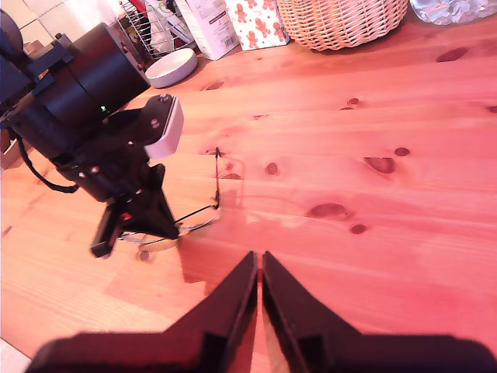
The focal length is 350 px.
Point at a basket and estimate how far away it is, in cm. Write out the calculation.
Pixel: (321, 25)
Edges: (284, 25), (397, 25)
Span in pixels = 397 - 284 = 113 px
True span ≈ 18.5 cm
Depth = focal length · true span / span in pixels = 350 · 18.5 / 113 = 57.3 cm
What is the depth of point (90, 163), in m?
0.293
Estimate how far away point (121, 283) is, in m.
0.401
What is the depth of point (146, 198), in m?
0.334
